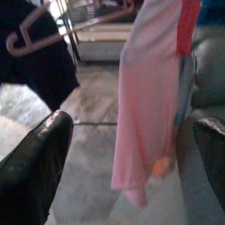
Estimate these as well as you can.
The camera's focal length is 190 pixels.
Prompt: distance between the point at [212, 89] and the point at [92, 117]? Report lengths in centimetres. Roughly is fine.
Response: 79cm.

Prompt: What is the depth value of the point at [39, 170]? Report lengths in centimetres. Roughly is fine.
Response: 7cm.

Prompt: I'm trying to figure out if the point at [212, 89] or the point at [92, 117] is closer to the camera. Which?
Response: The point at [212, 89].

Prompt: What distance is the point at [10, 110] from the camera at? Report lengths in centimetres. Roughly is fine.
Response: 128cm.

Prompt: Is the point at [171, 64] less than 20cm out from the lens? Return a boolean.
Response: False

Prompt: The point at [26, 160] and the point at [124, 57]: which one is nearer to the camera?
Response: The point at [26, 160].

